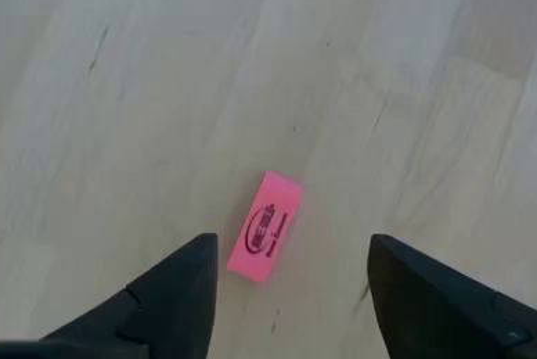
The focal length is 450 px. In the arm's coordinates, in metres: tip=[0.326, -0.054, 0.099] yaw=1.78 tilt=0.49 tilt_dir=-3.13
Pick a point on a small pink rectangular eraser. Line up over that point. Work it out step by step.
Small pink rectangular eraser: at (278, 197)
Going straight down, the gripper lands at: (252, 251)
Offset right in the picture ≈ 0.012 m
Offset up in the picture ≈ 0.025 m
Picture right, in the arm's axes = (cos(yaw), sin(yaw)) = (cos(1.78), sin(1.78)) = (-0.208, 0.978)
Picture up, in the arm's axes = (-sin(yaw), cos(yaw)) = (-0.978, -0.208)
Move = offset right × picture right + offset up × picture up = 0.012 × (-0.208, 0.978) + 0.025 × (-0.978, -0.208) = (-0.027, 0.007) m
Goal = tip + move = (0.326, -0.054) + (-0.027, 0.007) = (0.299, -0.047) m
Distance to move = √((-0.027)² + 0.007²) = 0.028 m
Lined up to begin with (within 0.02 m)? 0.028 ≥ 0.02, so no
